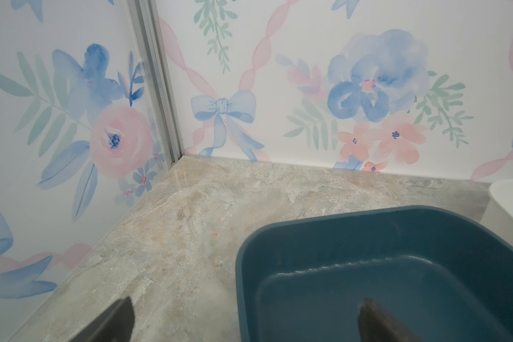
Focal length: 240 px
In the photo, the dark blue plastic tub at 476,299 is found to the right of the gripper.
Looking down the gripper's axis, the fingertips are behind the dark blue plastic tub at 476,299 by 9.5 cm.
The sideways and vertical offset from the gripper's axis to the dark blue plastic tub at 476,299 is 23.4 cm right and 12.2 cm down.
